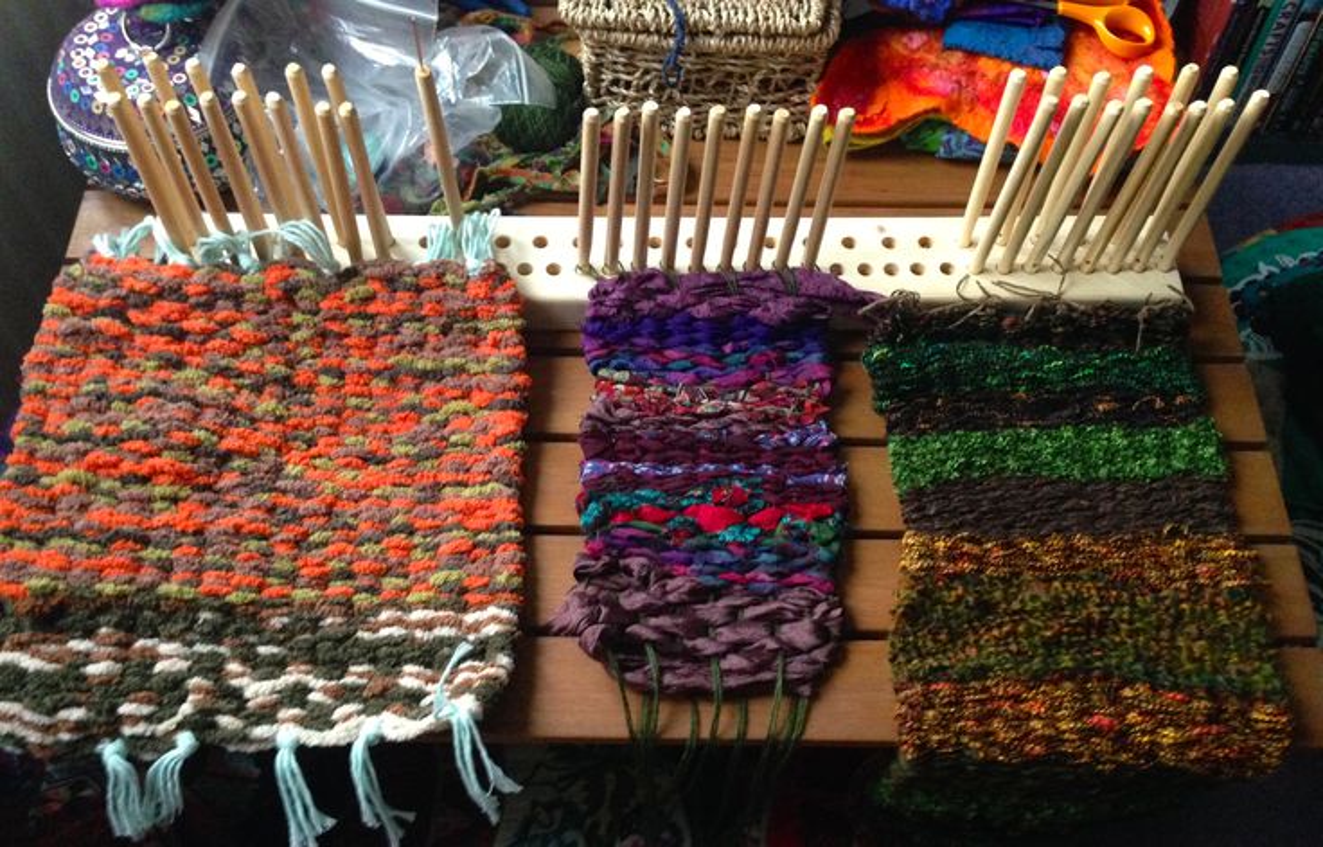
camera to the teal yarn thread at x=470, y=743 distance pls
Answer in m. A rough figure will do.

Approx. 0.92 meters.

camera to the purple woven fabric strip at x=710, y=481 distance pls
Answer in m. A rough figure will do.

Approx. 1.00 meters.

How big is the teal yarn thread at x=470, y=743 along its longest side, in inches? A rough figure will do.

Approx. 4 inches.

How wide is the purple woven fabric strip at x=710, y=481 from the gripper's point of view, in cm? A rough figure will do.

Approx. 15 centimeters.

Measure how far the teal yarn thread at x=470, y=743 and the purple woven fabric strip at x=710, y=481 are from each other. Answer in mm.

Approx. 207 millimeters.

